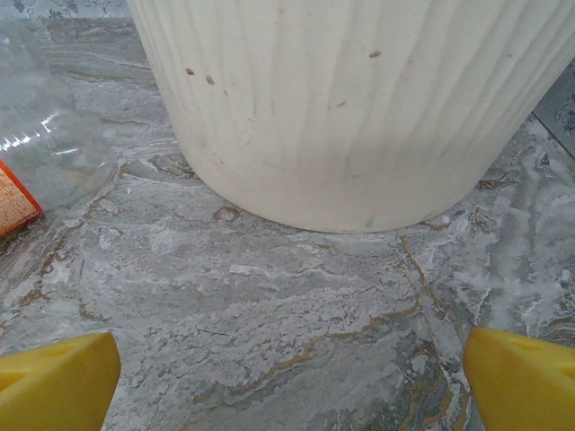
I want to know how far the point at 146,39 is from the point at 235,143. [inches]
It's about 2.1in.
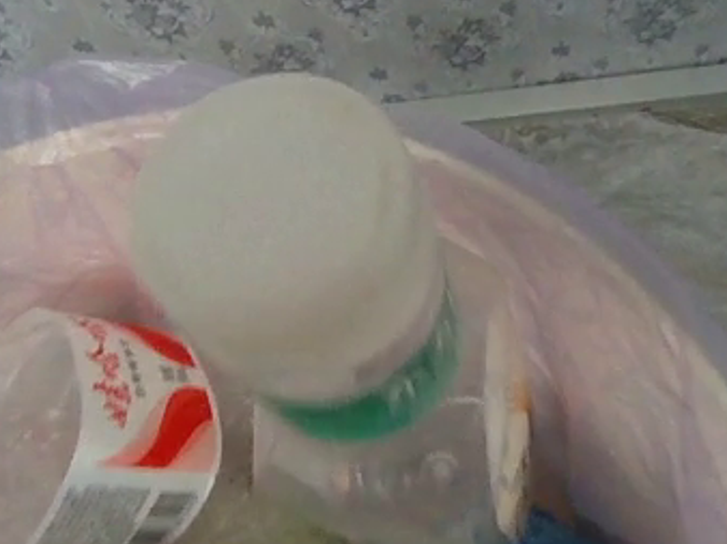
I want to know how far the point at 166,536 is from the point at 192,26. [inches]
It's about 12.9in.
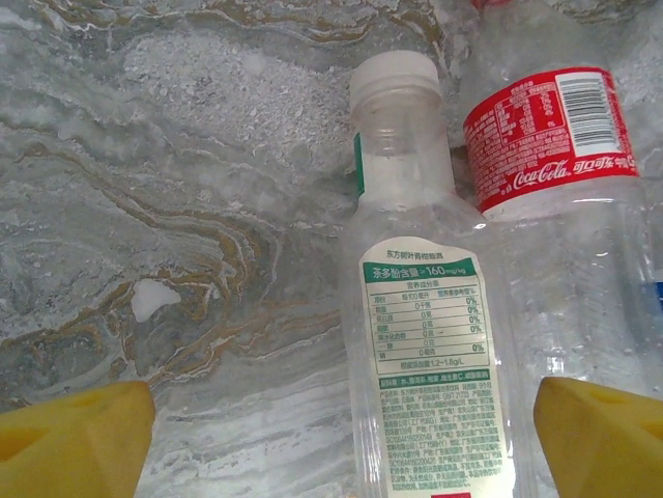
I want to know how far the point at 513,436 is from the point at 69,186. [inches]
It's about 8.4in.
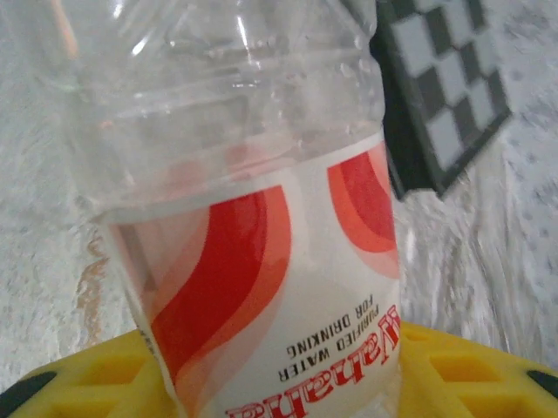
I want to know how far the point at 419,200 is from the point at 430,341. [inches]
It's about 11.1in.
